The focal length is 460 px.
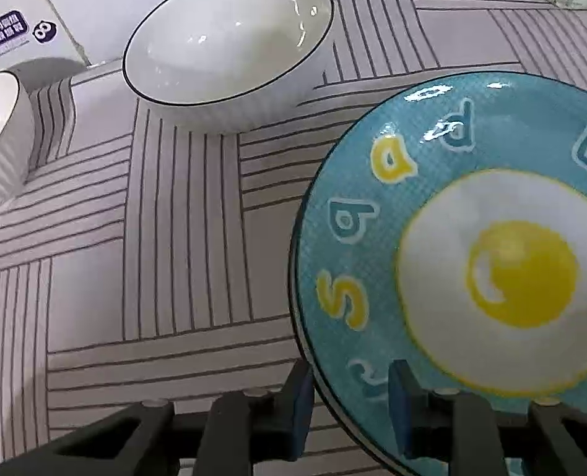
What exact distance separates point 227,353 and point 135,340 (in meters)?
0.052

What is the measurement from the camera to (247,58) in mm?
285

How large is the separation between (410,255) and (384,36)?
165 millimetres

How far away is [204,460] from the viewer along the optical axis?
0.238 feet

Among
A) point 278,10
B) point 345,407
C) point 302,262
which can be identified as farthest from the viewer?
point 278,10

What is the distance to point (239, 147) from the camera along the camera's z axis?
0.865 ft

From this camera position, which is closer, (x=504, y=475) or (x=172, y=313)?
(x=504, y=475)

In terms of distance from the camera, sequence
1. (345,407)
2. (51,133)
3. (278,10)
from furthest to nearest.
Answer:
(51,133)
(278,10)
(345,407)

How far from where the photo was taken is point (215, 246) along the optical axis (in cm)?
23.8

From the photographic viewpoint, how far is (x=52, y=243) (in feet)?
0.865

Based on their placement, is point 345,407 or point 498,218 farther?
point 498,218

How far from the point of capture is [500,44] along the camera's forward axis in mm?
266

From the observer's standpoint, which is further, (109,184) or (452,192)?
(109,184)

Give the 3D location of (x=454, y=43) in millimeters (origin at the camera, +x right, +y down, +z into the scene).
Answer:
(101, -129, 272)

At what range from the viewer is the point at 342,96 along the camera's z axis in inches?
10.47

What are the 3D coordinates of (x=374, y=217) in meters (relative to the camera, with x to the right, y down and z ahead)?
(0.036, -0.009, 0.204)

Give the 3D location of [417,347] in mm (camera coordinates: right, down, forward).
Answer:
(51, 45, 183)

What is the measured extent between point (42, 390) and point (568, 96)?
32.2 cm

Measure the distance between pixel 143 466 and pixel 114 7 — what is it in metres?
0.324

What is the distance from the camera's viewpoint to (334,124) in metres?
0.258

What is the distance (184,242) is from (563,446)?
0.210 m

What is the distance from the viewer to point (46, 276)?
25.4cm

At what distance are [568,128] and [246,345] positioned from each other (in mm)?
192
